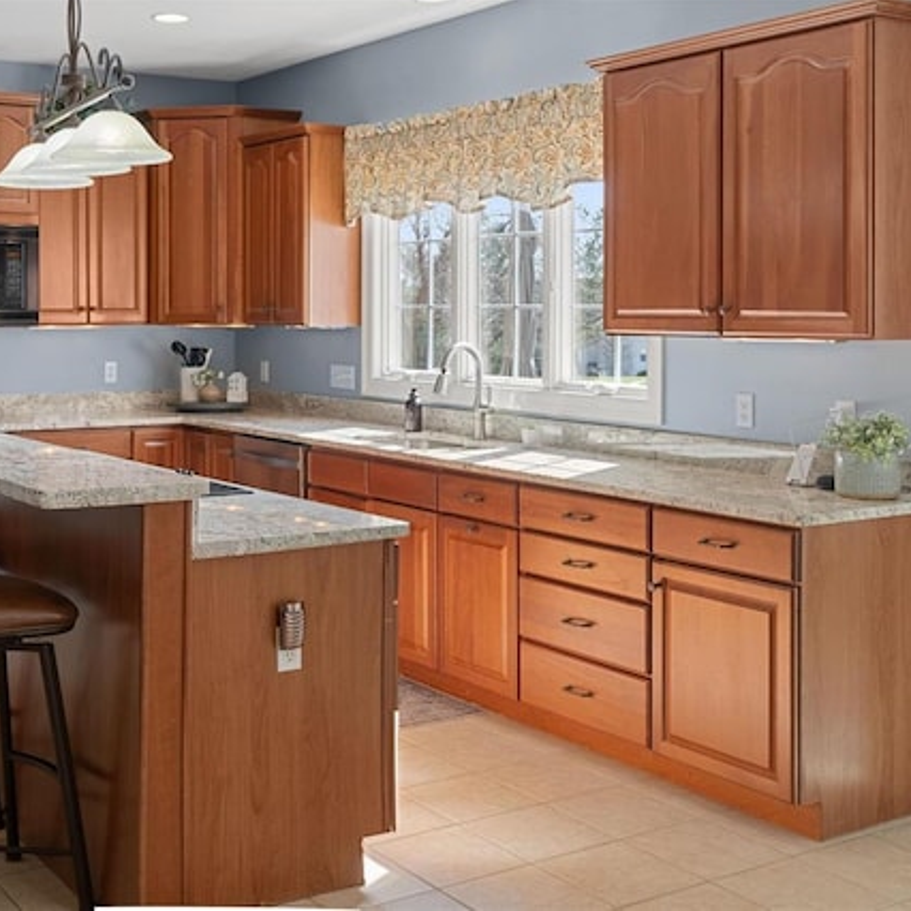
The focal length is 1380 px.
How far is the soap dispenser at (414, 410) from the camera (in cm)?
569.9
